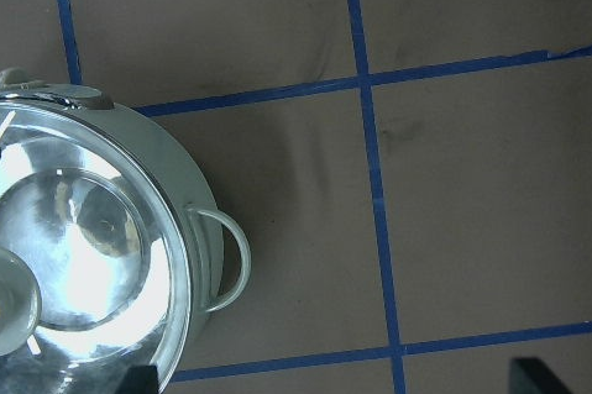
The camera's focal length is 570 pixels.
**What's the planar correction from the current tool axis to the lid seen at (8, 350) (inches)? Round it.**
7 in left; 3 in down

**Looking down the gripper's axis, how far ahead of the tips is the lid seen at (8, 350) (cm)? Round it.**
approximately 17 cm

